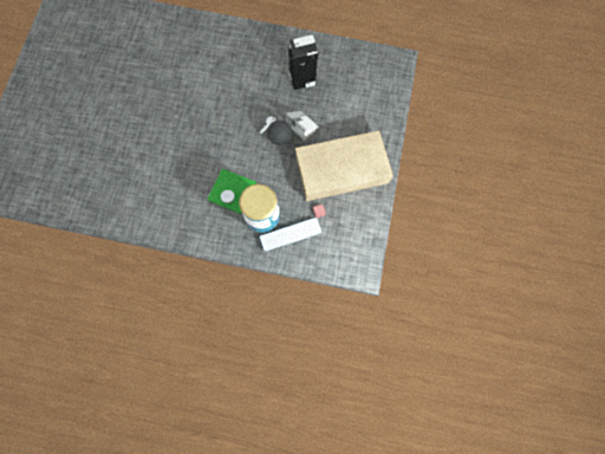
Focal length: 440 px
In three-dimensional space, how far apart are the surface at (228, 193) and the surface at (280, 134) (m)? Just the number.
0.17
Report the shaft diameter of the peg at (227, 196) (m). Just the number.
0.03
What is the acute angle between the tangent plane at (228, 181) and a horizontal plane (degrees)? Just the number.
0
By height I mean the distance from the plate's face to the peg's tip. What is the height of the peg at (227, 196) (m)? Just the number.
0.01
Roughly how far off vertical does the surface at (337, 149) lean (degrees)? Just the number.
90
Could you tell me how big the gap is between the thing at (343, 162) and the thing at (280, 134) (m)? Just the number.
0.03
